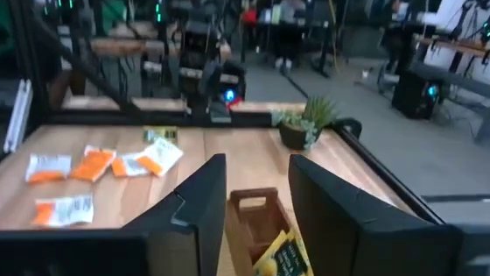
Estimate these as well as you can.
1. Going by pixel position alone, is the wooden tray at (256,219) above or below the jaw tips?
below
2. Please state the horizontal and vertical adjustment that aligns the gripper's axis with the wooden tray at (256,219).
right 1.8 cm; down 22.7 cm
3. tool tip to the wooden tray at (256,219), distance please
33.5 cm
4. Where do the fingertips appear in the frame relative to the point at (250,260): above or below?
above
